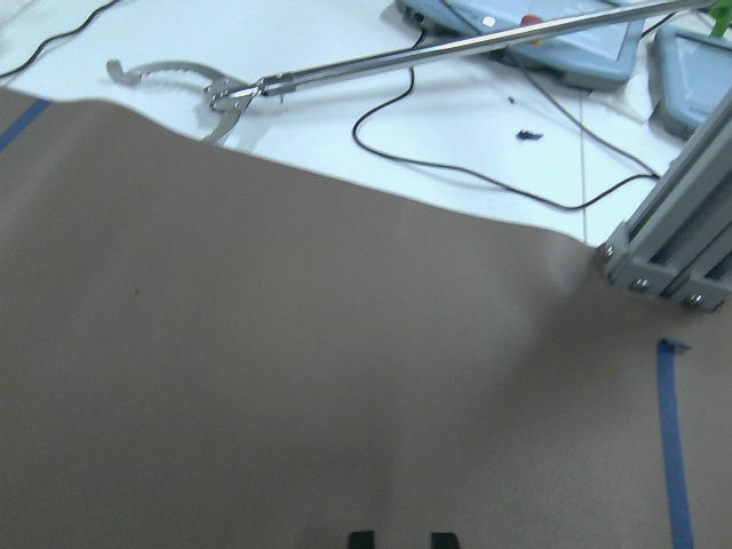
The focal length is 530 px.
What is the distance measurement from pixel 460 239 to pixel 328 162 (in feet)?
0.722

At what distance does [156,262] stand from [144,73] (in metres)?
0.326

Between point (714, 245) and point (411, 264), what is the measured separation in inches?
6.21

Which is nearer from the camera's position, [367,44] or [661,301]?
[661,301]

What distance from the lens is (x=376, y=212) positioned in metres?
0.325

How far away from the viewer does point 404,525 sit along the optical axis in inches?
8.72

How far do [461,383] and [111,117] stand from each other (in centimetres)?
27.3

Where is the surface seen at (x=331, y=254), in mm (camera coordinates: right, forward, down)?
(-20, 301, -13)

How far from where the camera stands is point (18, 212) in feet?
0.947

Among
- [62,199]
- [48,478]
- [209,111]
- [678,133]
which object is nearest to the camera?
[48,478]

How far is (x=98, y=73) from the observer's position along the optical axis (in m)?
0.532

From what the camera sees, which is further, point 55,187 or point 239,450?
point 55,187

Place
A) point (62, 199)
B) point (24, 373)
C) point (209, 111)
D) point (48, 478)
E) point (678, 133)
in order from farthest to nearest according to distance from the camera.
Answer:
point (678, 133), point (209, 111), point (62, 199), point (24, 373), point (48, 478)

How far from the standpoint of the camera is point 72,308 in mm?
259

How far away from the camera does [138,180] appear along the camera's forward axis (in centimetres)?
31.4

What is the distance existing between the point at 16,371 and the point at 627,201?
0.520 meters

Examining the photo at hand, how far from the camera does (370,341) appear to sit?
27.2 centimetres

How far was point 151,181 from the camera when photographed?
1.034ft

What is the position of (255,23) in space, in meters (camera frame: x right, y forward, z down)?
(-0.130, 0.625, -0.299)

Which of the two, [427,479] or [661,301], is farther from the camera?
[661,301]

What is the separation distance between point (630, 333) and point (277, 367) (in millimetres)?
195

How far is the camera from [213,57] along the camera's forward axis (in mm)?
575

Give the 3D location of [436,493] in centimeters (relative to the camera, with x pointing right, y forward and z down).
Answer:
(3.0, 23.1, 9.4)
